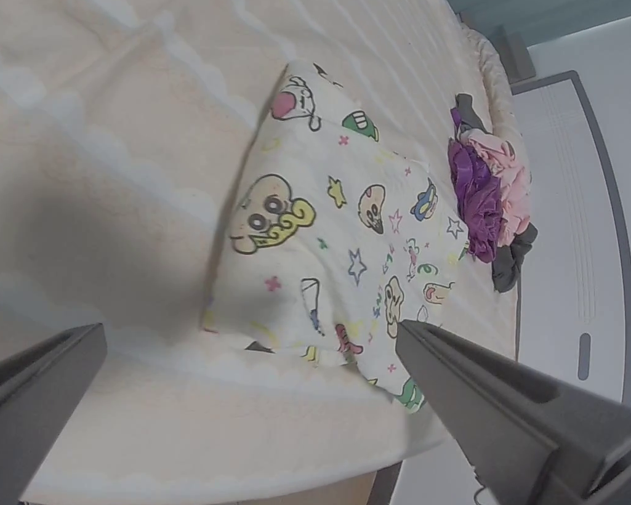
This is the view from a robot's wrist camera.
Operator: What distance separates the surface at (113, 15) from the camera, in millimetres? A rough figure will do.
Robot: 114
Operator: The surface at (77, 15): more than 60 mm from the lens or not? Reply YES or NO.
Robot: YES
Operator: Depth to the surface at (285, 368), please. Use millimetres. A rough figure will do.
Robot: 215
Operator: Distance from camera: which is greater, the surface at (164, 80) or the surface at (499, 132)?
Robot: surface at (499, 132)
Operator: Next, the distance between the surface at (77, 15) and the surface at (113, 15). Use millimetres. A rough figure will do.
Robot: 20
